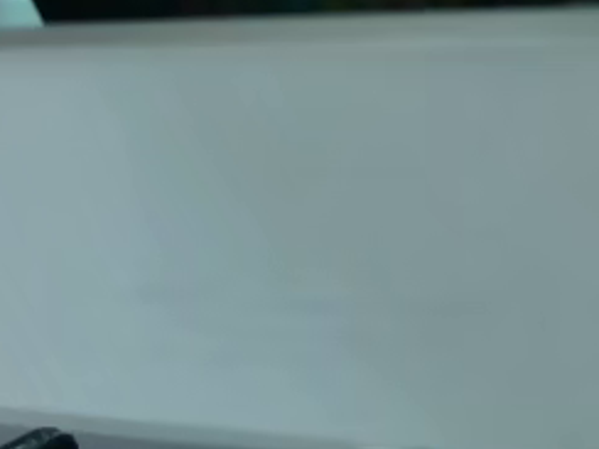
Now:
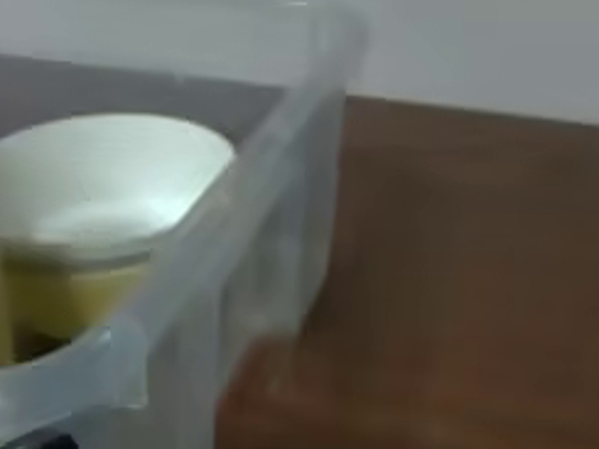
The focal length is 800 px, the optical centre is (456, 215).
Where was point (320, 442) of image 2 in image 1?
out of view
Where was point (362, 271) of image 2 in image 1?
out of view
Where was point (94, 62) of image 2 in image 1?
out of view
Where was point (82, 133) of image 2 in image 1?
out of view
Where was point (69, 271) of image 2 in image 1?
out of view
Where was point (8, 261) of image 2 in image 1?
out of view
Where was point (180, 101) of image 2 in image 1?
out of view
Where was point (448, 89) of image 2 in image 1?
out of view
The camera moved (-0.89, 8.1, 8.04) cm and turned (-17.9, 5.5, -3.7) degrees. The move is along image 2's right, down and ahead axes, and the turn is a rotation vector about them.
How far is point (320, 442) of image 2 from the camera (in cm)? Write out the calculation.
Same point in image 1: out of view, so can't triangulate
Depth by eye ~ 32.2 cm
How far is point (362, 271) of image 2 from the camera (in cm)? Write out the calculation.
Same point in image 1: out of view, so can't triangulate
Depth by eye ~ 42.6 cm
